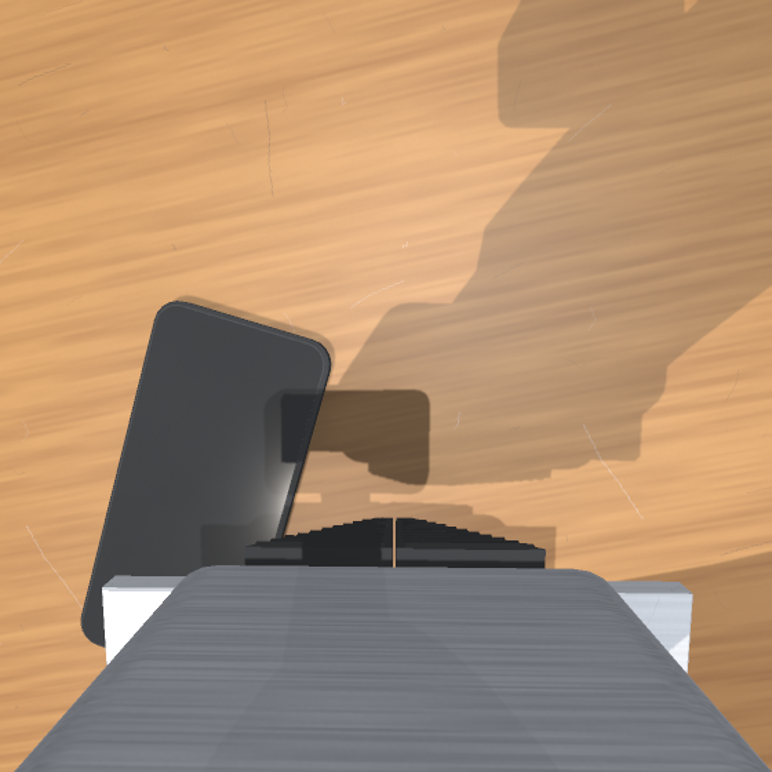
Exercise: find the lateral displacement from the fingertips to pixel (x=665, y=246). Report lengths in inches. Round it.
4 inches to the right
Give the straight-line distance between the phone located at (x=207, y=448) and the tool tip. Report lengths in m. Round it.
0.08 metres
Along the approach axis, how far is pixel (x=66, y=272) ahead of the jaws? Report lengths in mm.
50 millimetres
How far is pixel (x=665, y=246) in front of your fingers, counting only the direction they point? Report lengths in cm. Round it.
4 centimetres
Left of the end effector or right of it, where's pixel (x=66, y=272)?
left
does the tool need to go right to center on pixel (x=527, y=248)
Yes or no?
yes
